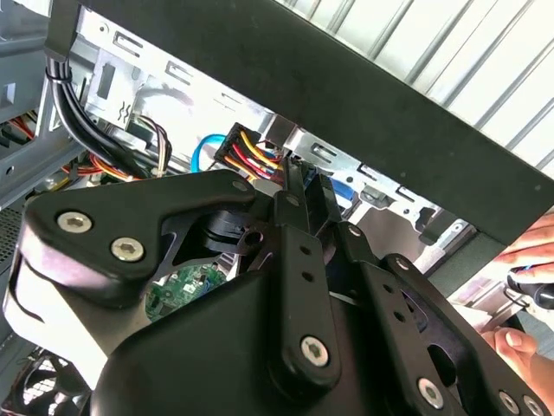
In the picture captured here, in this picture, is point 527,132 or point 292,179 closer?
point 292,179

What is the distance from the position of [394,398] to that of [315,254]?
39 mm

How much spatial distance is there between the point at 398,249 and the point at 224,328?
0.593ft

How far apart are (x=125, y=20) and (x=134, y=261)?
0.336ft

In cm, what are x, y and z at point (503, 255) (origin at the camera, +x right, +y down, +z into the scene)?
(24.7, 5.3, 36.8)

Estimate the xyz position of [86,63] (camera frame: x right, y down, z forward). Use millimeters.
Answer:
(-164, -123, 292)

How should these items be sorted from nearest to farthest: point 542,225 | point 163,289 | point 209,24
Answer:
1. point 209,24
2. point 542,225
3. point 163,289

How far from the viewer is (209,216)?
110mm

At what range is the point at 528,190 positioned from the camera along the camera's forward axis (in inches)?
5.92

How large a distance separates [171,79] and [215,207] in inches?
2.69

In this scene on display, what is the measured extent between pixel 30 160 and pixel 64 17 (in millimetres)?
130

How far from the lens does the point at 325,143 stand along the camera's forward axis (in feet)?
0.491

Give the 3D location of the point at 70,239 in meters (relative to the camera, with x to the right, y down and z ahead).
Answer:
(-0.041, 0.007, 0.068)

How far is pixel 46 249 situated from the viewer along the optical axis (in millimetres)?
66

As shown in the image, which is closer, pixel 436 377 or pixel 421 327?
pixel 436 377

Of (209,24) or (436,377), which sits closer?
(436,377)

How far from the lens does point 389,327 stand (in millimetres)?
79

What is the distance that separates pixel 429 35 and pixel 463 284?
206mm

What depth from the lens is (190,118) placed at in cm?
32.2

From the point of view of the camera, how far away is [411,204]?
0.164 metres

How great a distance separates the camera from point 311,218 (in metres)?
0.148

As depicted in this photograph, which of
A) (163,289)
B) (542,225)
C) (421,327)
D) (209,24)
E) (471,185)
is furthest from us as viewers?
(163,289)

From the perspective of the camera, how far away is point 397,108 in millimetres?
136
